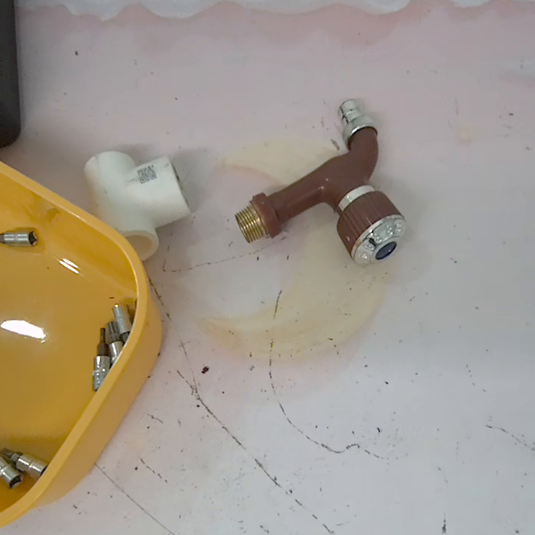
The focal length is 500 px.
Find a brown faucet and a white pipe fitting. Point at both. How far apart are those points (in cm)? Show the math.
Brown faucet: pixel (372, 222), depth ≈ 29.5 cm
White pipe fitting: pixel (136, 194), depth ≈ 31.1 cm
Difference in the image plane ≈ 14.4 cm
Depth difference = 31.1 − 29.5 = 1.6 cm
Distance = √(difference in the image plane² + depth difference²) = √(14.4² + 1.6²) = 14.5 cm
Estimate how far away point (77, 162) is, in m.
0.360
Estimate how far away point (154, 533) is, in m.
0.295
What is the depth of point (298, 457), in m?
0.301
